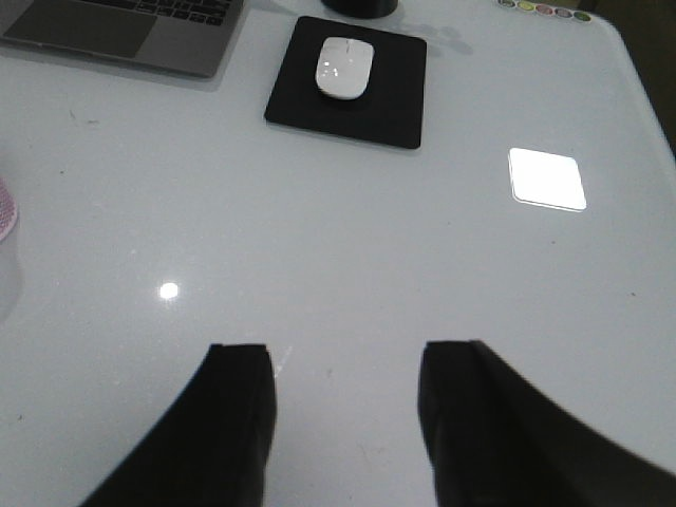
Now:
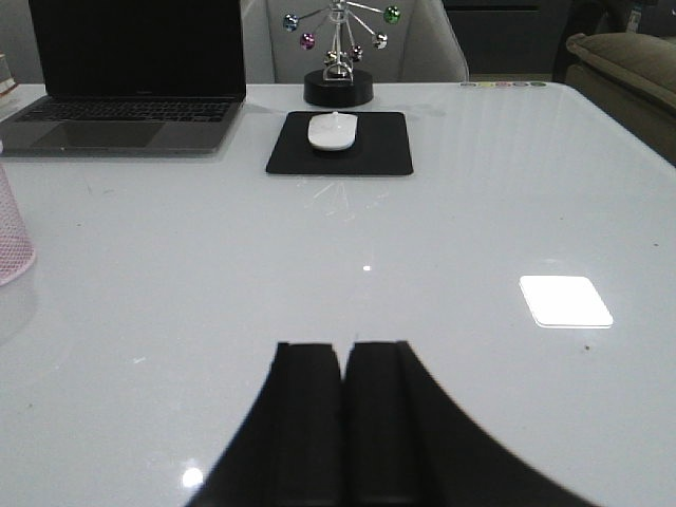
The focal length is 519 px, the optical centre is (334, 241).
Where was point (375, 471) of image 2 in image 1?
on the gripper
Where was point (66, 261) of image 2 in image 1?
[49, 224]
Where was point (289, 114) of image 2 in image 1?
[299, 21]
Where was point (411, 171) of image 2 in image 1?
[418, 145]
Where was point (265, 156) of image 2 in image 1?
[266, 93]
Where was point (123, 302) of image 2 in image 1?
[109, 292]
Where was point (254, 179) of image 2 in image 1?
[251, 126]
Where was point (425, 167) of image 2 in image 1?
[434, 139]
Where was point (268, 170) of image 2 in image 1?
[268, 117]
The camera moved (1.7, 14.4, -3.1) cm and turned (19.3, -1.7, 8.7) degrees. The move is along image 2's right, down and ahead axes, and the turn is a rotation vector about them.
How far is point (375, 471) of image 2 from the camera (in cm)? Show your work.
Same point in image 1: it moves with the camera, so can't triangulate
Depth ≈ 8.0 cm
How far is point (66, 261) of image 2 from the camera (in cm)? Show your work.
Same point in image 1: (49, 224)
Lens distortion: small
Without the rotation = (49, 224) rotated by (-19.3, 1.7, -8.7) degrees = (66, 448)
Parallax in y = 448 - 261 = 187 px
Pixels from centre = 448 - 241 = 207 px
Depth = (focal length × move down - pixels from centre × move ahead) / parallax = (519 × 14.4 - 207 × (-3.1)) / 187 = (7473.6 - (-641.7)) / 187 = 8115.3 / 187 = 43.4 cm
